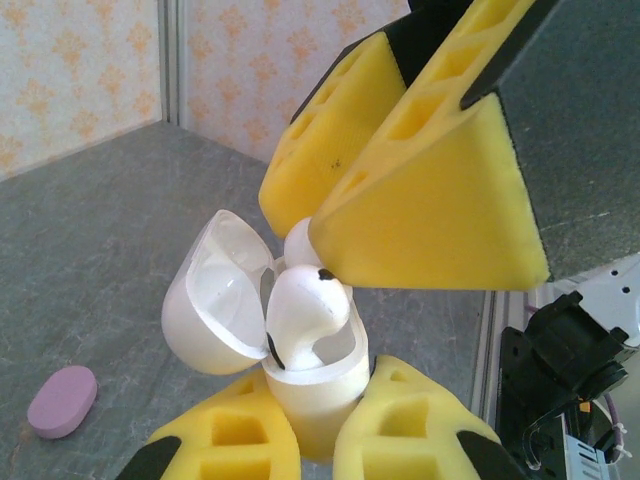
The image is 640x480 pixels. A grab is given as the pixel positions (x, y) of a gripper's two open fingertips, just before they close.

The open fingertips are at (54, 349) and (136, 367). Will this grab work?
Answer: No

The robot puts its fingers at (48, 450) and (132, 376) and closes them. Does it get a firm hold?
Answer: No

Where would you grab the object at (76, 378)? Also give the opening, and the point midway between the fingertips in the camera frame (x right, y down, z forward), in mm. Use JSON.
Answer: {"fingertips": [[24, 446], [104, 376]], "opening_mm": 76, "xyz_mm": [-221, 149, 349]}

